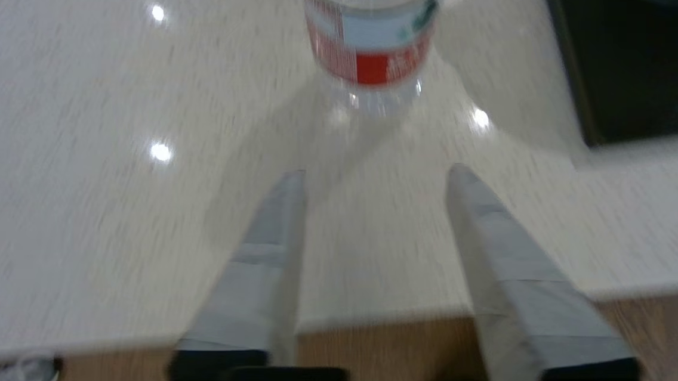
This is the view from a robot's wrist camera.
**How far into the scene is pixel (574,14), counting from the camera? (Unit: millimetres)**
It's about 265 millimetres away.

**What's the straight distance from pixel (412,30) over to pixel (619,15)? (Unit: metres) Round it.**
Close to 0.20 metres.

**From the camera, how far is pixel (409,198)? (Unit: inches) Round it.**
The depth is 10 inches.

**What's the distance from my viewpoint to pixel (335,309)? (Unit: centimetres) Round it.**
It's roughly 24 centimetres from the lens.

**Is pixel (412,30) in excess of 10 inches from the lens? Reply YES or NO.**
NO

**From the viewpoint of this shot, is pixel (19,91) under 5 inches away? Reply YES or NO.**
NO

